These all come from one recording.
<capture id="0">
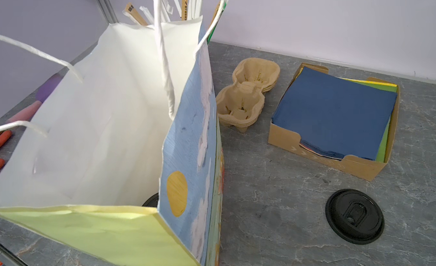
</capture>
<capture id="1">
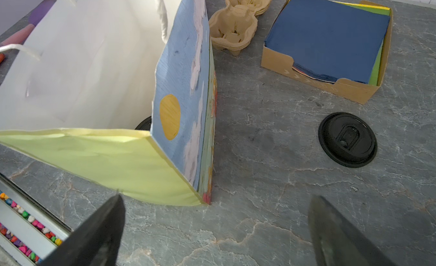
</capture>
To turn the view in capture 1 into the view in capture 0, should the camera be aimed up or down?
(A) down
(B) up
(B) up

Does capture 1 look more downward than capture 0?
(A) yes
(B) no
(A) yes

